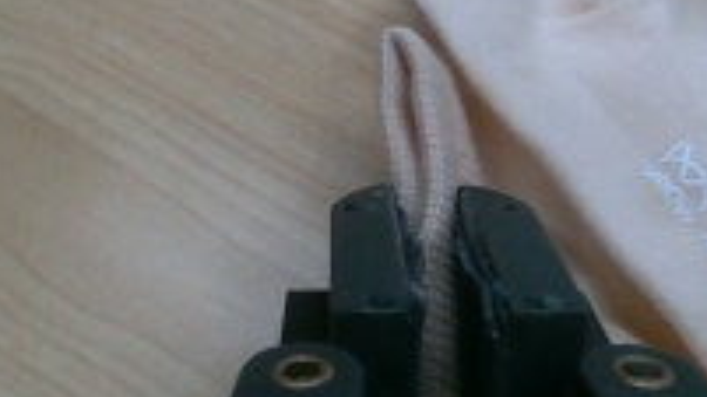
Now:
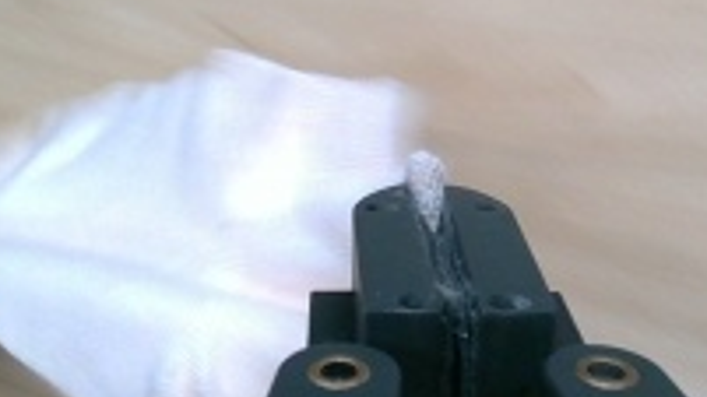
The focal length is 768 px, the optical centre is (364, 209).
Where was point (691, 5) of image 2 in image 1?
out of view
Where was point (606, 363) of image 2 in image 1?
on the gripper
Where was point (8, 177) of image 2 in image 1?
out of view
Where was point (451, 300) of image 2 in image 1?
on the gripper
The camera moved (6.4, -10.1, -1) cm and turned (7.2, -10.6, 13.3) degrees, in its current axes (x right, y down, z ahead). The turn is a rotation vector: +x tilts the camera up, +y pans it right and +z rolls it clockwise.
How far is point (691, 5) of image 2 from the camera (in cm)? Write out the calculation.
In image 1: out of view, so can't triangulate
Depth: about 22.0 cm
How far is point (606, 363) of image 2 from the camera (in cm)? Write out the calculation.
In image 1: it moves with the camera, so can't triangulate
Depth: about 7.4 cm
